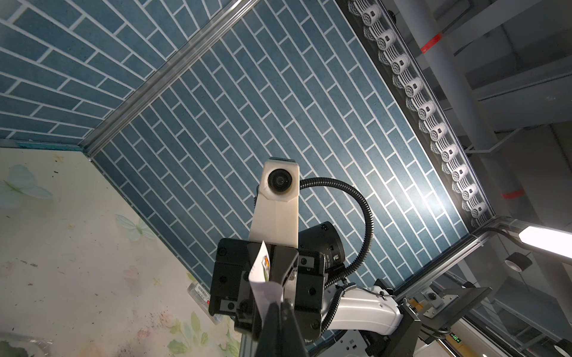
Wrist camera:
[request] camera to the spot at 382,266 distance pls
Give it in metres. Number only.
[reply] 0.72
[request] How much distance separates the camera from the spot at 436,313? Give it in metres. Number only.
[reply] 0.62
[request] Which lies at a shorter distance from the camera: the spot at 291,301 or the spot at 120,159?
[reply] spot at 291,301
[request] Estimate the distance between the camera and the spot at 277,20. Give it in metres. Number only.
[reply] 0.60
[request] Report the depth value at the spot at 280,70. Give it in metres. Number only.
[reply] 0.61
